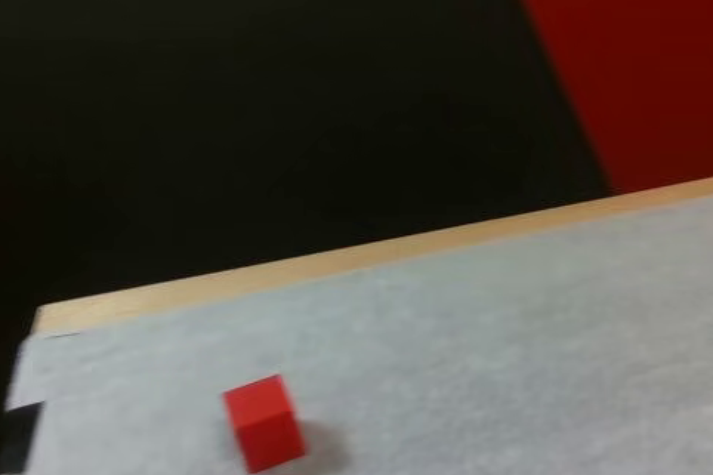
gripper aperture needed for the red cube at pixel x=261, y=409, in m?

about 0.034 m

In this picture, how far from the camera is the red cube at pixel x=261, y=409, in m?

about 0.529 m

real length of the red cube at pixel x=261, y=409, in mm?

about 49 mm

